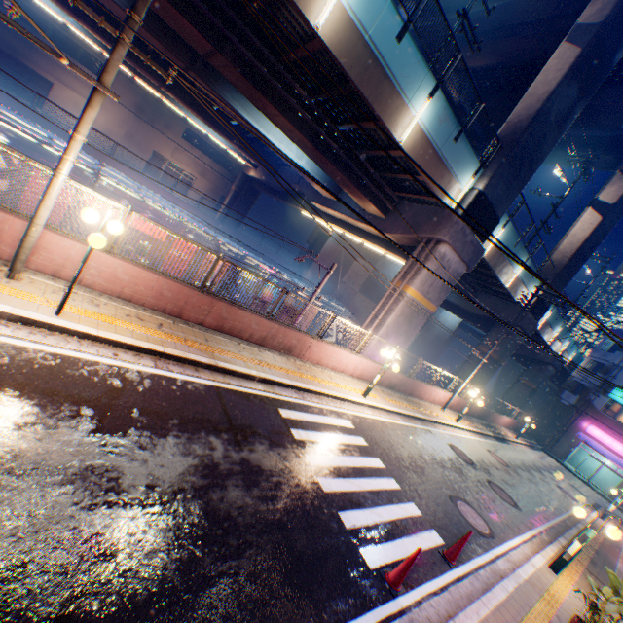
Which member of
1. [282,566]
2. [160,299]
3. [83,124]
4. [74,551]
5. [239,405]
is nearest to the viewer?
[74,551]

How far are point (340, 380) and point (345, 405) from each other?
5.66ft

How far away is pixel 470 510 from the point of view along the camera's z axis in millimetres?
9969

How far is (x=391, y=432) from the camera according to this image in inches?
469

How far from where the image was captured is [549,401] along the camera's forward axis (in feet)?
125

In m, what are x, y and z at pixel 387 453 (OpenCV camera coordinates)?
(2.48, 4.59, 10.10)

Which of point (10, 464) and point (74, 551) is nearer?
point (74, 551)

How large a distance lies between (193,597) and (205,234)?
64.6 ft

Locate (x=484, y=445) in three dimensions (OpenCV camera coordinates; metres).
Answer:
(10.76, 8.34, 19.41)

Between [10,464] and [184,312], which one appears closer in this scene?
[10,464]

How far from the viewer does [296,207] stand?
29562 millimetres

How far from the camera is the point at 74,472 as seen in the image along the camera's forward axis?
4008 millimetres

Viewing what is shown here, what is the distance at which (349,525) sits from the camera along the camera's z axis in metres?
6.14

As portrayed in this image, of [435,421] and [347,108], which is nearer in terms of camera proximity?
[347,108]

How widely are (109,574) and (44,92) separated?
173ft

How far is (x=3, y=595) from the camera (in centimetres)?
277

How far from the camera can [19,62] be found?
3478cm

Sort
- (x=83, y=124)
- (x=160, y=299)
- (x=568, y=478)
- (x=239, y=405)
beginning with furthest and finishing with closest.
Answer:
(x=568, y=478) > (x=160, y=299) > (x=239, y=405) > (x=83, y=124)

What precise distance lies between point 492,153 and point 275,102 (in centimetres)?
1093

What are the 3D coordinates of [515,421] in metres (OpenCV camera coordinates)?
(20.79, 11.16, 31.75)

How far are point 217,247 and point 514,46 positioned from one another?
85.5 feet

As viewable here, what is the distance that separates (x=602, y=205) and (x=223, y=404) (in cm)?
3087

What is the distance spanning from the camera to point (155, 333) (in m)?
7.69
